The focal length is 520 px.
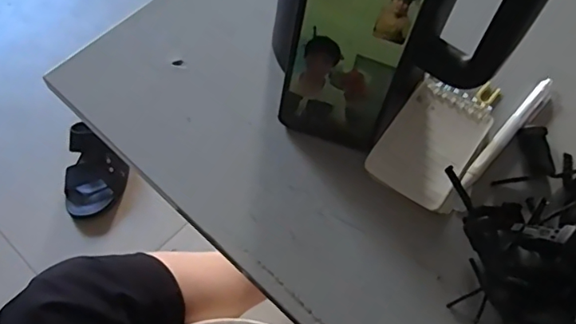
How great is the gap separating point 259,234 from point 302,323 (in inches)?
2.82

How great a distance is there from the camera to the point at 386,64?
360mm

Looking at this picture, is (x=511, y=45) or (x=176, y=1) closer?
(x=511, y=45)

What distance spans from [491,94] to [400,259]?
180 millimetres

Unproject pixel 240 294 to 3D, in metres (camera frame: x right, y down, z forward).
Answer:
(-0.058, 0.162, 0.632)

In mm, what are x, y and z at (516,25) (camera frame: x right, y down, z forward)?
(150, -89, 349)

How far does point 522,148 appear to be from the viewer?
0.441m

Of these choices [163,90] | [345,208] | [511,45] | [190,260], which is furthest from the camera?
[190,260]

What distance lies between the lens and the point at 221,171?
420 mm

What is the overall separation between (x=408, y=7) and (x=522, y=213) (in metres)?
0.190

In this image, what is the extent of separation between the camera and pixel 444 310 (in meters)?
0.374

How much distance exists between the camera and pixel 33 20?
118.1 cm

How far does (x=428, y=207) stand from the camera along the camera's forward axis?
0.411m

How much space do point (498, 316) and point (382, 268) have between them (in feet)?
0.278

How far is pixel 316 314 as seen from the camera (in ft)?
1.214

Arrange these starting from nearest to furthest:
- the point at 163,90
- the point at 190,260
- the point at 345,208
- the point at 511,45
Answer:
1. the point at 511,45
2. the point at 345,208
3. the point at 163,90
4. the point at 190,260

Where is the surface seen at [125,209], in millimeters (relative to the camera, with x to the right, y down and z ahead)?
(-306, 89, 967)

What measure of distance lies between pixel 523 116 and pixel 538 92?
0.030 meters

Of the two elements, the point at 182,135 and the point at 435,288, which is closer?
the point at 435,288

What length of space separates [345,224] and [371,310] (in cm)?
6.5

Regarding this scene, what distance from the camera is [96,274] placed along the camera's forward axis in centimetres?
50.5

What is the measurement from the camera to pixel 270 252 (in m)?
0.385
